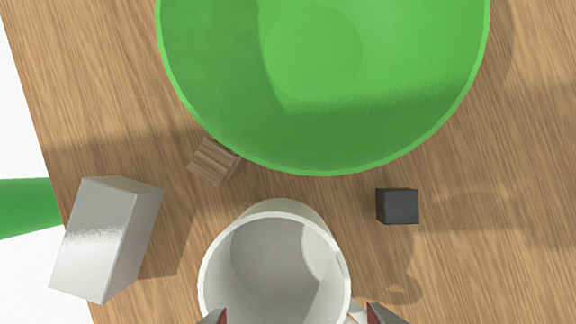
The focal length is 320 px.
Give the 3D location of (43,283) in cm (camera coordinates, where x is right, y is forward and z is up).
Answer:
(-76.4, 101.1, -37.9)

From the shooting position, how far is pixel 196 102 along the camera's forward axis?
19.5cm

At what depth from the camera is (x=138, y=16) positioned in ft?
0.838

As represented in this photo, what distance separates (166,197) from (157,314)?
9.1cm

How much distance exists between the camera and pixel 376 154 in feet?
0.641

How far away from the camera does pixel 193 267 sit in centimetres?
25.2

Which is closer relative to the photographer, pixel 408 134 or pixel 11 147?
pixel 408 134

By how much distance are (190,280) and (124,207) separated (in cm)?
8.2

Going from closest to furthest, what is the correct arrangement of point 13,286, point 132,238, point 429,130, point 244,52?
1. point 429,130
2. point 132,238
3. point 244,52
4. point 13,286

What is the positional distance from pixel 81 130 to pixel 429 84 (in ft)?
0.855

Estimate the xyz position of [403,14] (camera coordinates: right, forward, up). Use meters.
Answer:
(0.083, 0.231, 0.105)

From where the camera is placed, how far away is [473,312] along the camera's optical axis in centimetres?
24.7

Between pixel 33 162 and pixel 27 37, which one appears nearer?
pixel 27 37

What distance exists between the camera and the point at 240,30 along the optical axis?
0.795 feet

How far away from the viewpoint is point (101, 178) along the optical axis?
22.1 cm

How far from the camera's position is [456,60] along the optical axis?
196mm

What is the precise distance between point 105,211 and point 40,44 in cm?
15.7
